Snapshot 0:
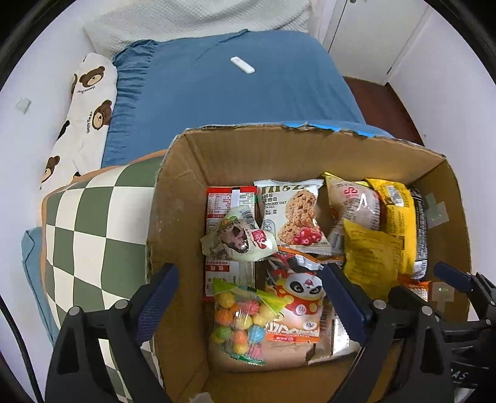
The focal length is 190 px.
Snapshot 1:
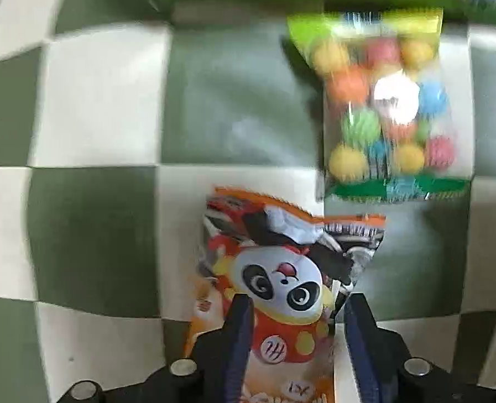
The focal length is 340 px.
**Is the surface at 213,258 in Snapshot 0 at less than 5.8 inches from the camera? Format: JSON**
{"value": false}

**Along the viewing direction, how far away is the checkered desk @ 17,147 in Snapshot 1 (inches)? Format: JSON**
{"value_in": 5.4}

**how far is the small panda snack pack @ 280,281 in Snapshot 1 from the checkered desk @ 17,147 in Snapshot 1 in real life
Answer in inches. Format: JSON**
{"value_in": 5.4}

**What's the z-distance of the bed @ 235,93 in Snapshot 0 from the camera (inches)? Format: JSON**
{"value_in": 27.5}

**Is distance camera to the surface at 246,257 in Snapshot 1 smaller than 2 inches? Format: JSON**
{"value": false}

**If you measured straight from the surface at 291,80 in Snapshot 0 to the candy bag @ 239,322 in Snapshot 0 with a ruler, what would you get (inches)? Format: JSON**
{"value_in": 36.4}

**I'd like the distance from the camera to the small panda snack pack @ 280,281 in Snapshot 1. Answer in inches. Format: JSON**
{"value_in": 4.7}

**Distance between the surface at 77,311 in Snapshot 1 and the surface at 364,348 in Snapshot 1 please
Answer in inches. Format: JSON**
{"value_in": 4.7}

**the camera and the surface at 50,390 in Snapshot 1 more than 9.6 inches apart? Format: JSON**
{"value": false}

